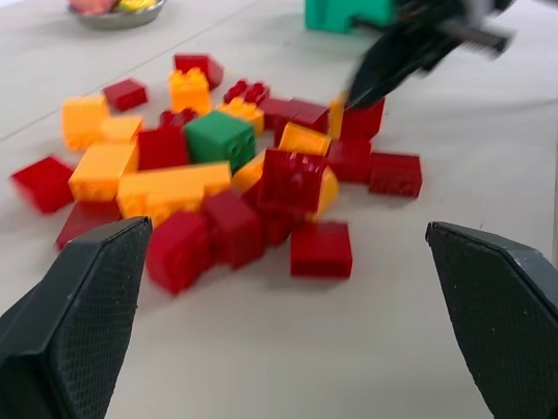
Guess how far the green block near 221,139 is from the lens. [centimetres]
Roughly 26.8 cm from the viewpoint.

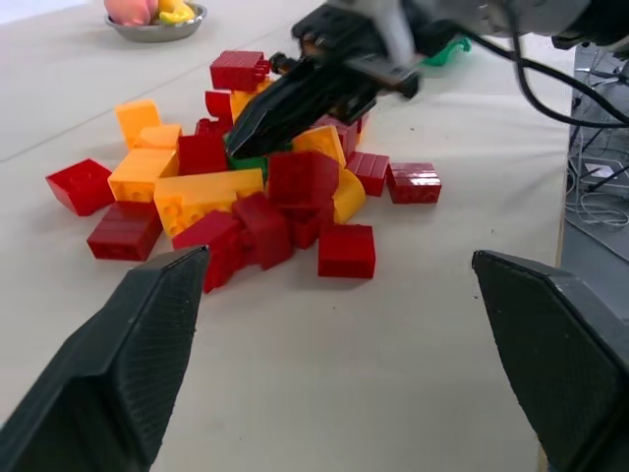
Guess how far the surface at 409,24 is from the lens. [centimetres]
Roughly 21.4 cm from the viewpoint.

